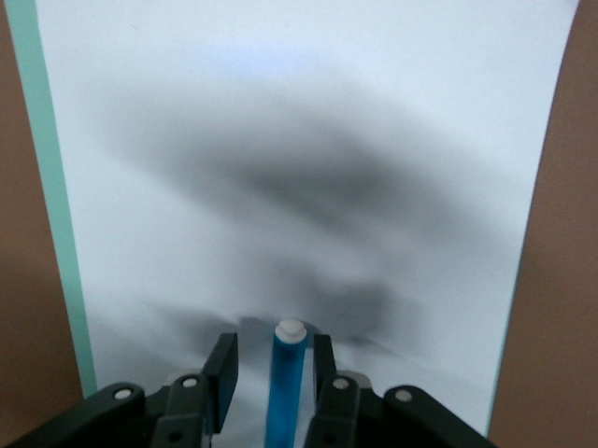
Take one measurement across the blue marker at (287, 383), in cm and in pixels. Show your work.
Real size: about 1.5 cm
Endpoints: (270, 382), (301, 385)
Size in pixels = sqrt((301 - 270)^2 + (385 - 382)^2) = 31 px
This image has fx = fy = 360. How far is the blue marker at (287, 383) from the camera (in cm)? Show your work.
Depth = focal length * real size / size in pixels = 360 * 1.5 / 31 = 17.4 cm
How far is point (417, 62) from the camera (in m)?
0.14
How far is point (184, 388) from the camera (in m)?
0.11
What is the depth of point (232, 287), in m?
0.17
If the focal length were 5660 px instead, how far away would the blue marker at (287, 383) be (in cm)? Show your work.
Depth = focal length * real size / size in pixels = 5660 * 1.5 / 31 = 273.9 cm
